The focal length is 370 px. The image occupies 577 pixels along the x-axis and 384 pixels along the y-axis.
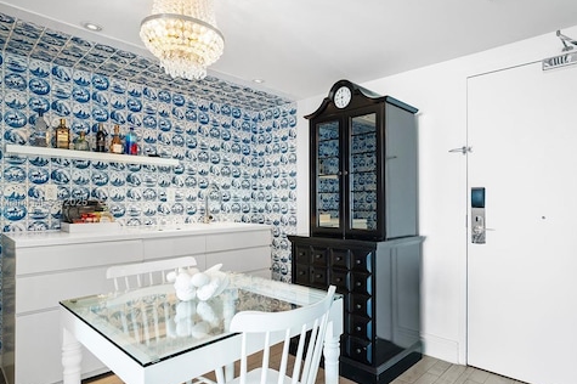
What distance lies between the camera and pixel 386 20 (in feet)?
7.63

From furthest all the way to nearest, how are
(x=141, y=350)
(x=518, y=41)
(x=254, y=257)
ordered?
1. (x=254, y=257)
2. (x=518, y=41)
3. (x=141, y=350)

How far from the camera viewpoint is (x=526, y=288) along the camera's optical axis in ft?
8.01

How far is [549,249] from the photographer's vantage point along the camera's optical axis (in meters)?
2.35

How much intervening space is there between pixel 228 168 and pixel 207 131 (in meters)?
0.46

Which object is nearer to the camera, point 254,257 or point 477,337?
point 477,337

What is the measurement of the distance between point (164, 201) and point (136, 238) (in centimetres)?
84

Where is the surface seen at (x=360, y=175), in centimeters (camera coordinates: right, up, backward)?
(57, 13, -286)

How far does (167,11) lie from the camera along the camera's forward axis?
1.85 metres

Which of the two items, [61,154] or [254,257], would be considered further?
[254,257]

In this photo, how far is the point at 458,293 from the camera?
2.79 metres

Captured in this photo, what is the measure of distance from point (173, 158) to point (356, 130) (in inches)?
74.3

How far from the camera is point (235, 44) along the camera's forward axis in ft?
9.06

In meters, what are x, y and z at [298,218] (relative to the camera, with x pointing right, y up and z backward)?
(0.12, -0.29, -4.03)

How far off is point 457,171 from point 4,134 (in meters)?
3.45

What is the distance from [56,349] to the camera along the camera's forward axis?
2.55 meters

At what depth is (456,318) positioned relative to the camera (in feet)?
9.18

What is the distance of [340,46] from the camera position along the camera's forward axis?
2740 mm

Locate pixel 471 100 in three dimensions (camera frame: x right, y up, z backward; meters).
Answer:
(1.43, 0.71, -2.77)

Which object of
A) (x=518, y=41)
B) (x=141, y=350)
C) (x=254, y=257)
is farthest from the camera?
(x=254, y=257)

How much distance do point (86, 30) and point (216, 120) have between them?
5.49ft

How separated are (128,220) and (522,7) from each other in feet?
11.2
